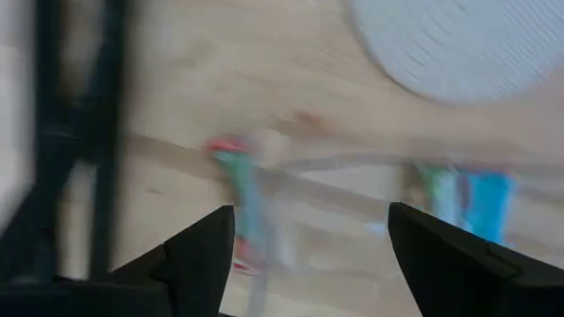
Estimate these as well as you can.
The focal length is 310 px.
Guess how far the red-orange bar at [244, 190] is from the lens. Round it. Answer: 30 cm
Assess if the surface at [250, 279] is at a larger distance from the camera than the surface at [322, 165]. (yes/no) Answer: yes
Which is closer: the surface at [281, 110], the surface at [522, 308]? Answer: the surface at [522, 308]
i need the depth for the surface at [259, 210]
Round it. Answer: 30 cm
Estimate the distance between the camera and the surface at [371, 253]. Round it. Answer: 31 cm
